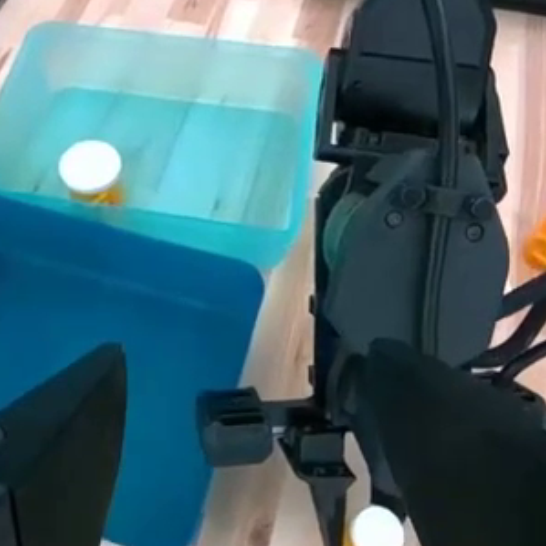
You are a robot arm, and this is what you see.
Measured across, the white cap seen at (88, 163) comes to 46 mm.
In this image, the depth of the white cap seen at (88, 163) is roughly 444 mm.
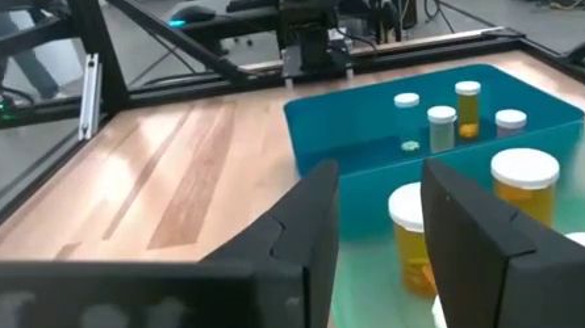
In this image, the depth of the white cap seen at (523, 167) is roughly 302 mm.
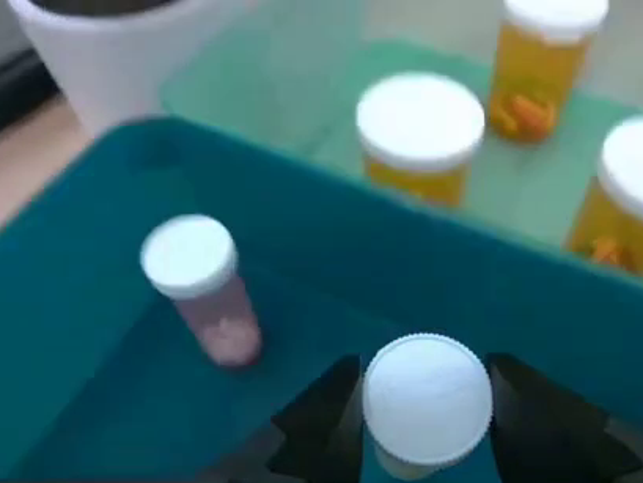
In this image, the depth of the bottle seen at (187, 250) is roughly 158 mm.
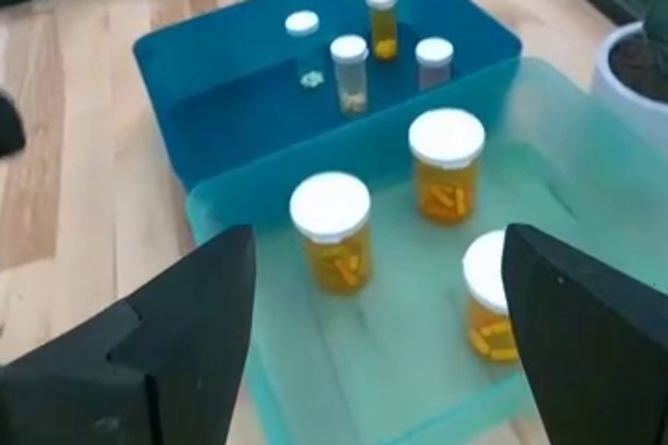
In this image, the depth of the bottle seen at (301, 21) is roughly 485 mm.
